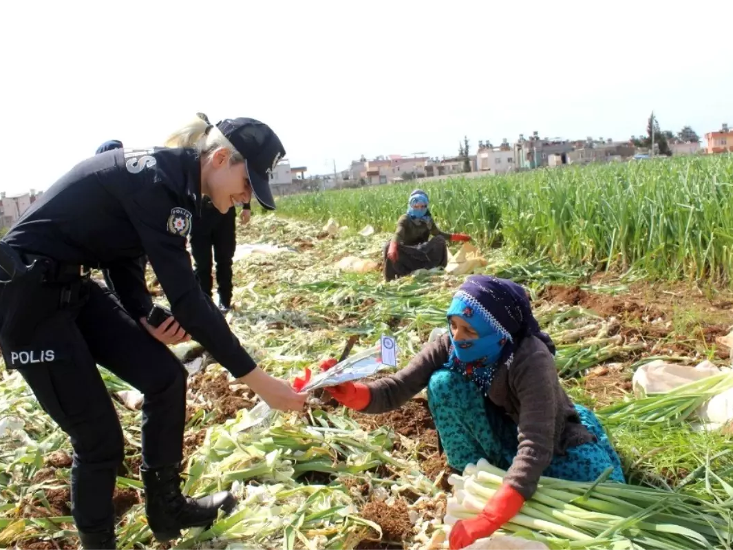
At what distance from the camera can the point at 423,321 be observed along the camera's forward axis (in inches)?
163

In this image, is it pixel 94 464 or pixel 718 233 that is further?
pixel 718 233

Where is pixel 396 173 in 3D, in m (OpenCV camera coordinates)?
(3.36, -11.27, 69.45)

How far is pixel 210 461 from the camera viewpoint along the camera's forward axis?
97.2 inches

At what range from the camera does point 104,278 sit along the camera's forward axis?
2.16 metres

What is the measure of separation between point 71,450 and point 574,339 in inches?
110

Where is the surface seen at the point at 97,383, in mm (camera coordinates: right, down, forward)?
(-776, 312, 1828)

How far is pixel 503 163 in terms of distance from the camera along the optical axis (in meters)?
57.9

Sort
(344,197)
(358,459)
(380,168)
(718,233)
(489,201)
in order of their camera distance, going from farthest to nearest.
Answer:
(380,168) > (344,197) > (489,201) > (718,233) > (358,459)

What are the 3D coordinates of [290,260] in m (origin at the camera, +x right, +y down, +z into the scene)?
(-1.04, -0.20, 8.60)

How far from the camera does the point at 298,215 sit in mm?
20278

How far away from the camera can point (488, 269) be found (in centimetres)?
584

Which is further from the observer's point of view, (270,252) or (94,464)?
(270,252)

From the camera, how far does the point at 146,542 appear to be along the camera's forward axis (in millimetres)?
2180

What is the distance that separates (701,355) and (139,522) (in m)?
2.92

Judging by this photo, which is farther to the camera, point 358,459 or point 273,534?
point 358,459

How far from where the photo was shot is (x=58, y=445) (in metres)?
2.76

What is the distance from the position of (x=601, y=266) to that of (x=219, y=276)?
3440mm

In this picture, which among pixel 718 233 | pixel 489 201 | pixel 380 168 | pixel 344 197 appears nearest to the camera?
pixel 718 233

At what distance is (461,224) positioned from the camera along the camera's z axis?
27.4 ft

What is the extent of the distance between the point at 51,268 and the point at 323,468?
4.20 ft

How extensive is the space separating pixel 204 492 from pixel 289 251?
7458 mm

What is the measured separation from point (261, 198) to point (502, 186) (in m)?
7.16
